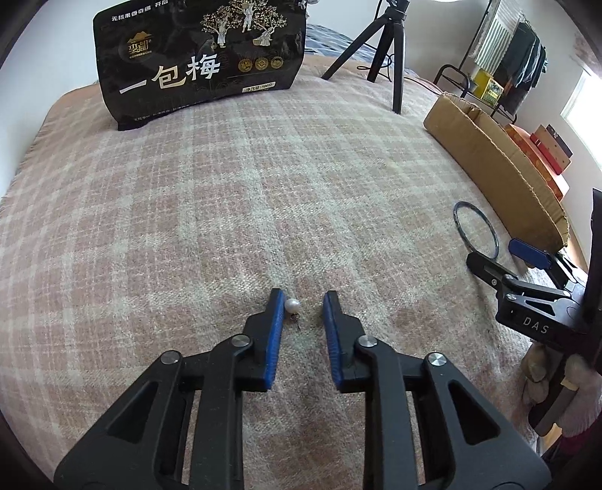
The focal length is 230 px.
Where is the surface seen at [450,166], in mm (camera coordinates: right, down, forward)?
(188, -89, 239)

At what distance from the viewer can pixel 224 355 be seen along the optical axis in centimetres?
7.1

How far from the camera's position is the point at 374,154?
0.211 m

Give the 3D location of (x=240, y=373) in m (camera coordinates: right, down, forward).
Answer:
(-0.020, 0.045, 0.066)

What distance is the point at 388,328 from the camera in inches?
4.90

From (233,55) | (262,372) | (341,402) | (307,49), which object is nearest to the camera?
(262,372)

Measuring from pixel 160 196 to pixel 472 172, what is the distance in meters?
0.337

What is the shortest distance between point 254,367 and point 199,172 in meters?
0.142

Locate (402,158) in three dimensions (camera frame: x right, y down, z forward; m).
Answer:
(0.106, -0.083, 0.220)

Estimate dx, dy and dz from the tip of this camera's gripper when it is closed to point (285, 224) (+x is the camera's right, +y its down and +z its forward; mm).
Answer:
(-10, -44, 18)

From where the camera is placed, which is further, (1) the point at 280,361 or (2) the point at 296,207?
(2) the point at 296,207

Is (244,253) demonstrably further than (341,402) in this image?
Yes

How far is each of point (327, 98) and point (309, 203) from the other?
19.2 cm

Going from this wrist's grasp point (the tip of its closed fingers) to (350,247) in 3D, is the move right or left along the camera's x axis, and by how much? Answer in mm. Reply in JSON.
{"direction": "right", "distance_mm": 32}

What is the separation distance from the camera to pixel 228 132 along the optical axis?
0.620ft

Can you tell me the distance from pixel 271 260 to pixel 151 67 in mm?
222

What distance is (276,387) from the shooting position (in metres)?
0.098

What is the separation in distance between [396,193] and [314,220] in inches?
3.30

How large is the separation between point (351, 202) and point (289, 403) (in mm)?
139

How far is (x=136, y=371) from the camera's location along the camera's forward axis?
0.083m

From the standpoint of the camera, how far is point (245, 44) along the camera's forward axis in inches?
7.26

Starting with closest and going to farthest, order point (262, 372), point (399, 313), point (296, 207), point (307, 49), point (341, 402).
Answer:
point (262, 372), point (341, 402), point (399, 313), point (296, 207), point (307, 49)

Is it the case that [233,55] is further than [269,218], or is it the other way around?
[233,55]

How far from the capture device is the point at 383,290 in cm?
13.7

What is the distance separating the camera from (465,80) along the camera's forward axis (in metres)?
1.172

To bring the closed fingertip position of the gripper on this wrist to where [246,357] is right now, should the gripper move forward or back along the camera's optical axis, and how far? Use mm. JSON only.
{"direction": "back", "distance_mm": 57}

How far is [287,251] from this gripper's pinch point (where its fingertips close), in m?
0.029
